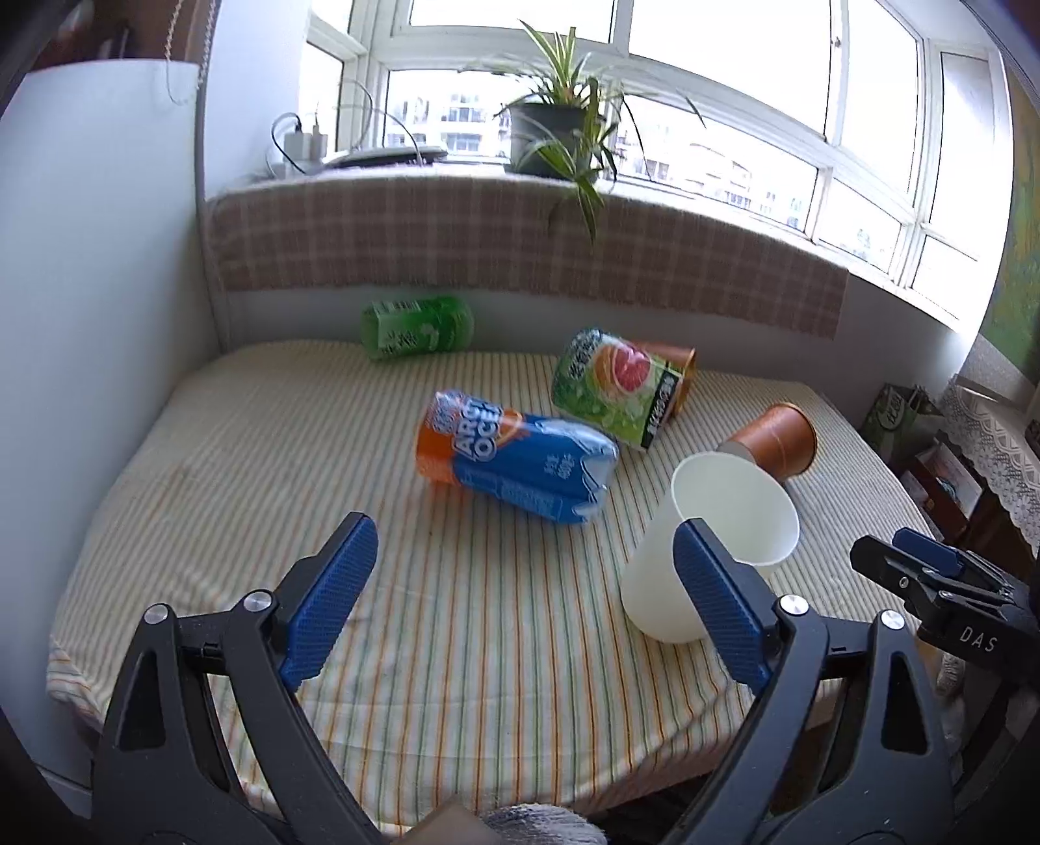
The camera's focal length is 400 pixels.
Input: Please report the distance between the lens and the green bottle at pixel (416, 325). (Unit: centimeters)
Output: roughly 39.8 centimeters
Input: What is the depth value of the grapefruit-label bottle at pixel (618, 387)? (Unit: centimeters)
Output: roughly 30.3 centimeters
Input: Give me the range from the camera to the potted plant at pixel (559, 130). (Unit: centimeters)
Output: roughly 43.8 centimeters
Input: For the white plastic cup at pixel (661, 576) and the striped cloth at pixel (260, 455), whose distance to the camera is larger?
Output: the striped cloth
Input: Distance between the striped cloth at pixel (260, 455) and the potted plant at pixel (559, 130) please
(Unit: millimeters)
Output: roughly 515 millimeters
